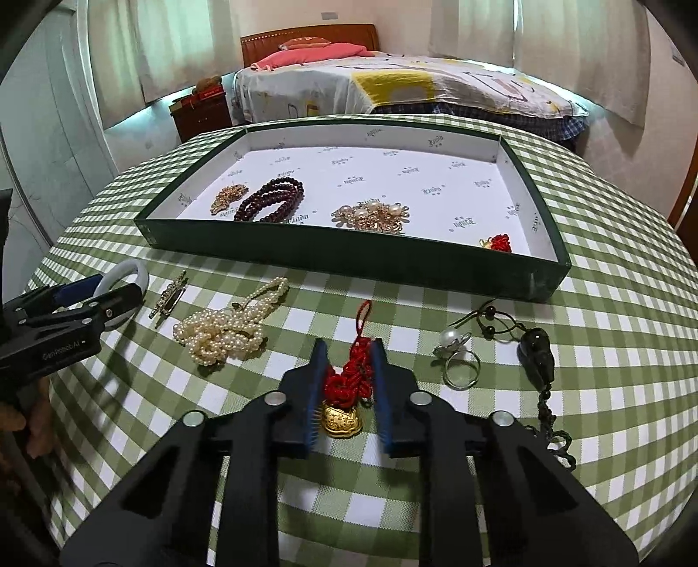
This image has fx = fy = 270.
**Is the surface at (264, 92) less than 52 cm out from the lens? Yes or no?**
No.

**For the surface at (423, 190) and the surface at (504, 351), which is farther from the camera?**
The surface at (423, 190).

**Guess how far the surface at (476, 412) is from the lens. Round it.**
10 cm.

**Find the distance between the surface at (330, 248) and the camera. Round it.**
15 cm.

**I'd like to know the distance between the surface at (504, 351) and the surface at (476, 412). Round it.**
4 cm.

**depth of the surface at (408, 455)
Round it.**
6 cm.

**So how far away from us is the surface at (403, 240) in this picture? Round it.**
13 cm.

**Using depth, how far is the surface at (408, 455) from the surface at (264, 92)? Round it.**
140 cm.

